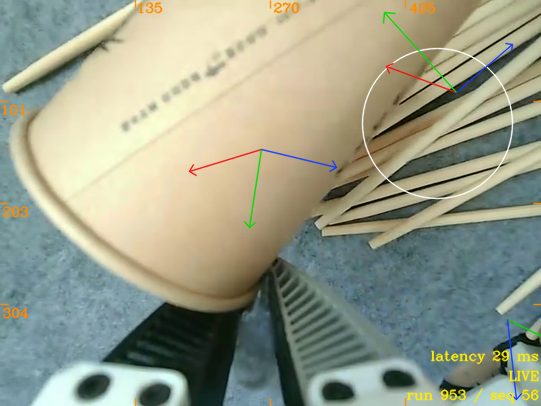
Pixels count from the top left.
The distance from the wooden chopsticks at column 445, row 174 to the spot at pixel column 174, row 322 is 12.7 cm.
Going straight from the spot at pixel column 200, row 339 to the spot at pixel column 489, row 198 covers 14.4 cm.
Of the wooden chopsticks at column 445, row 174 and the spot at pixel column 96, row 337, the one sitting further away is the spot at pixel column 96, row 337.
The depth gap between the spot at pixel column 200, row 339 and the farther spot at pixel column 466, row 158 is 7.2 cm.
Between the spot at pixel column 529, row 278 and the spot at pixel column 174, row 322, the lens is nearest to the spot at pixel column 174, row 322.
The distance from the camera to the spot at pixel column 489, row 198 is 17.2 cm.
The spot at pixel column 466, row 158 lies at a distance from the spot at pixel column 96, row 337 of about 21.3 cm.
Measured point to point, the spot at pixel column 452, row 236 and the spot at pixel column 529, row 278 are 4.6 cm apart.
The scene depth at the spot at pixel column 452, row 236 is 18.1 cm.
